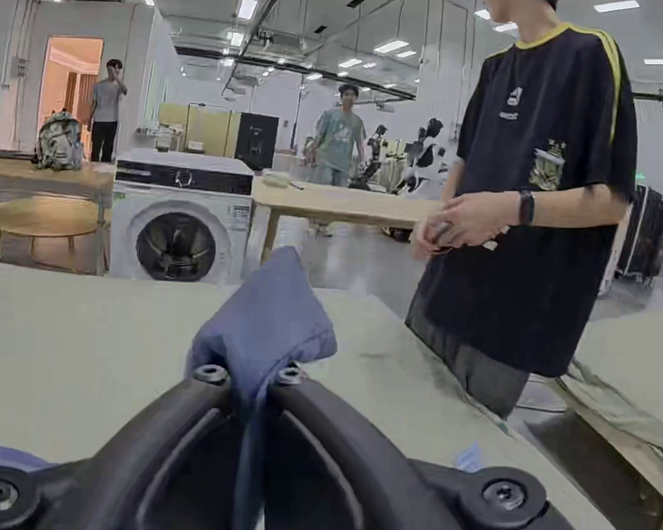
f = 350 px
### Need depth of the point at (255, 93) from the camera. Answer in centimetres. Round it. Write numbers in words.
seven hundred thirteen centimetres

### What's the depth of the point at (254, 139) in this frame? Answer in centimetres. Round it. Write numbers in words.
seven hundred twelve centimetres

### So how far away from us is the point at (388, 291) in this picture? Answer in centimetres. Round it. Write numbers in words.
three hundred three centimetres

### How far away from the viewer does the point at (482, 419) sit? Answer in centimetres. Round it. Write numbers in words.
sixty-seven centimetres

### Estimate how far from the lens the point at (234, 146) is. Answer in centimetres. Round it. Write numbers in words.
seven hundred centimetres

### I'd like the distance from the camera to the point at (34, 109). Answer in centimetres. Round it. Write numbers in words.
four hundred six centimetres

